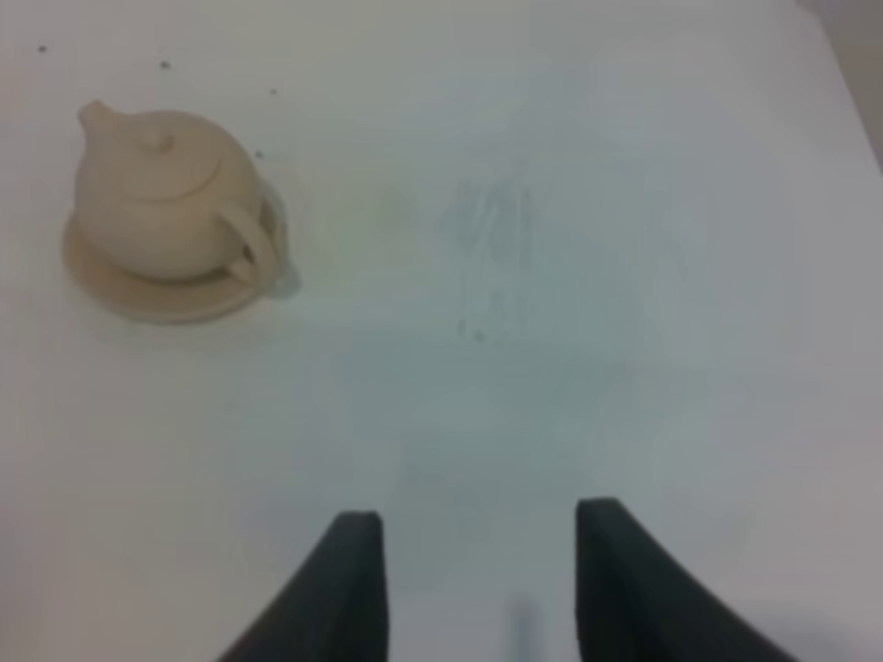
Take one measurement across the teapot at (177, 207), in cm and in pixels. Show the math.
Real size ≈ 8.8 cm
Opposite edges: (171, 282), (186, 113)
Size in pixels = sqrt((186 - 171)^2 + (282 - 113)^2) = 170 px
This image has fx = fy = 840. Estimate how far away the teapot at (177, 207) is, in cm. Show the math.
Depth = focal length * real size / size in pixels = 840 * 8.8 / 170 = 43.5 cm
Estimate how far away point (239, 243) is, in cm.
43.1
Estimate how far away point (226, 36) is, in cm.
56.4
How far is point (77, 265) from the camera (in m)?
0.43
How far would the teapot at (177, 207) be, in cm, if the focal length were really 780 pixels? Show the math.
Depth = focal length * real size / size in pixels = 780 * 8.8 / 170 = 40.4 cm
